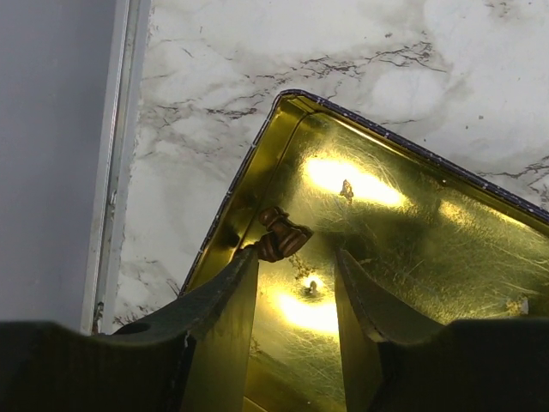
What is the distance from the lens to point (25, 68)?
227 millimetres

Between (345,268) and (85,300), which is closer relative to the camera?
(345,268)

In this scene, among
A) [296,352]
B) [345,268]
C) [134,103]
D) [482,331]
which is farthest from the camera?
[134,103]

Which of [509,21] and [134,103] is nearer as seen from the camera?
[509,21]

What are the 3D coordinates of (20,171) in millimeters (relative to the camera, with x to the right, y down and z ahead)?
(-151, -21, 238)

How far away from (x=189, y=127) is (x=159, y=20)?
0.07 meters

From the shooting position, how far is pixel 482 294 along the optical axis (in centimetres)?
17.5

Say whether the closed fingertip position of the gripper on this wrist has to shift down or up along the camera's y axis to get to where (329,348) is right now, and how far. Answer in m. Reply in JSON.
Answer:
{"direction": "down", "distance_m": 0.060}

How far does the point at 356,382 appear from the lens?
0.245 feet

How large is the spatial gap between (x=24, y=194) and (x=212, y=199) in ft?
0.39

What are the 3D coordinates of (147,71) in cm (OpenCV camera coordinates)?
(-7.6, -8.1, 23.3)

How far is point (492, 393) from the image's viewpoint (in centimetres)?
2.8

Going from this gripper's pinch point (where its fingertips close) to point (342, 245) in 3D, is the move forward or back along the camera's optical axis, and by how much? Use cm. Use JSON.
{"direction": "forward", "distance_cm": 4.8}

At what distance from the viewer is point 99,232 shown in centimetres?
28.1

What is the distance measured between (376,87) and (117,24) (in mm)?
182

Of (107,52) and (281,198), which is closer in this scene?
(281,198)

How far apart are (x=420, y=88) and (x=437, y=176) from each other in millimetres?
45

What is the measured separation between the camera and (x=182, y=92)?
0.23 m

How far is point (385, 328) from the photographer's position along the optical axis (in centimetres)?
7.0

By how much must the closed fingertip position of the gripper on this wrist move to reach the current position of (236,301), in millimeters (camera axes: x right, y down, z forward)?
(-19, 5, -46)

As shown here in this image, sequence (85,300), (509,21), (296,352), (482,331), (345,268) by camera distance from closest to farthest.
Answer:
(482,331), (345,268), (509,21), (296,352), (85,300)

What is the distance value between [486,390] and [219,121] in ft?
0.68

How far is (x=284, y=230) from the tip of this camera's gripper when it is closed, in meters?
0.05

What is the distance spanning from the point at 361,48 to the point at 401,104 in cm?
3.6

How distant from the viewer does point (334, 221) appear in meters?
0.20

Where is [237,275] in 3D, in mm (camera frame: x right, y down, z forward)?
(-11, 21, 112)

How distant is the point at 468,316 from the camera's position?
17.8 centimetres
